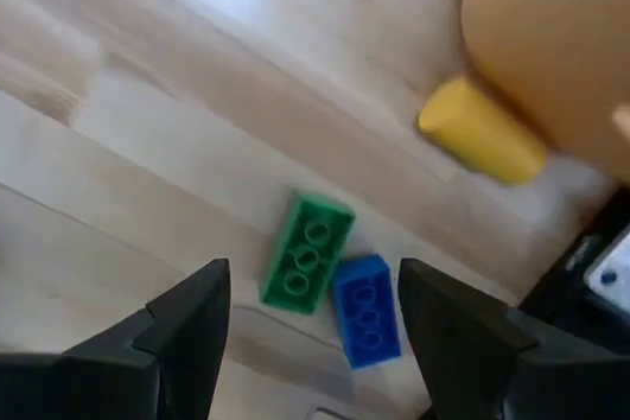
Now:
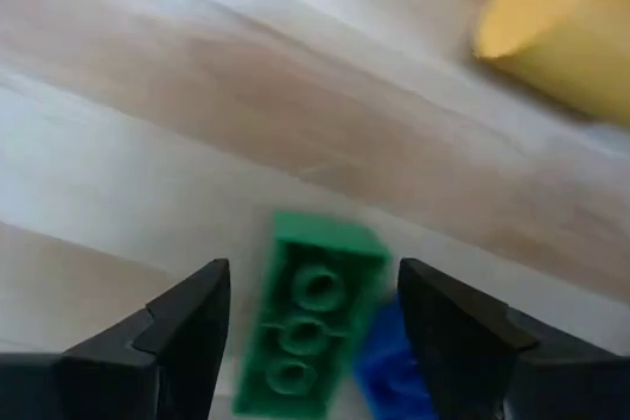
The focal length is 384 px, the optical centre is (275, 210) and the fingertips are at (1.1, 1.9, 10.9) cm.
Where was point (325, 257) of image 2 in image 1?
[324, 215]
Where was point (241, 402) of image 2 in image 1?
[266, 297]
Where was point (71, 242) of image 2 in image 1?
[166, 180]
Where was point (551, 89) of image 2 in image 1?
[455, 152]
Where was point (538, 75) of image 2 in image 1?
[449, 144]
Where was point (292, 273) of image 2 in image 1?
[304, 221]
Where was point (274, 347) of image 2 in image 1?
[289, 264]
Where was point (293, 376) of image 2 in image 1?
[298, 284]
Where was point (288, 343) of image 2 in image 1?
[298, 263]
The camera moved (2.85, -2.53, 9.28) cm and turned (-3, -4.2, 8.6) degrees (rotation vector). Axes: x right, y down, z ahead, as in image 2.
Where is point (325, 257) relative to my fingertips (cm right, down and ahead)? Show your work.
In image 1: (324, 215)
Lens distortion: small
Without the rotation = (324, 215) rotated by (3, 4.2, -8.6) degrees = (352, 185)
Disparity in y = 185 - 257 = -72 px
Pixels from centre = 185 - 210 = -25 px
Depth = (focal length × move down - pixels from centre × move ahead) / disparity = (384 × (-2.53) - (-25) × 9.28) / (-72) = (-971.52 - (-232)) / (-72) = -739.52 / (-72) = 10.3 cm
Right of the camera = (x - centre x) × depth / focal length = (325 - 275) × 10.3 / 384 = 1.3 cm
Down from the camera = (y - centre y) × depth / focal length = (257 - 210) × 10.3 / 384 = 1.3 cm
From the fingertips = (right, down, depth) - fingertips = (1.3, 1.3, 10.3) - (1.1, 1.9, 10.9) = (0.2, -0.6, -0.6) cm
Between the fingers? yes
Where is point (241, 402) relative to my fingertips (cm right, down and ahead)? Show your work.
In image 1: (266, 297)
Lens distortion: small
Without the rotation = (266, 297) rotated by (3, 4.2, -8.6) degrees = (306, 275)
Disparity in y = 275 - 402 = -127 px
Pixels from centre = 275 - 210 = 65 px
Depth = (focal length × move down - pixels from centre × move ahead) / disparity = (384 × (-2.53) - 65 × 9.28) / (-127) = (-971.52 - 603.2) / (-127) = -1574.72 / (-127) = 12.4 cm
Right of the camera = (x - centre x) × depth / focal length = (241 - 275) × 12.4 / 384 = -1.1 cm
Down from the camera = (y - centre y) × depth / focal length = (402 - 210) × 12.4 / 384 = 6.2 cm
From the fingertips = (right, down, depth) - fingertips = (-1.1, 6.2, 12.4) - (1.1, 1.9, 10.9) = (-2.2, 4.3, 1.5) cm
Between the fingers? no
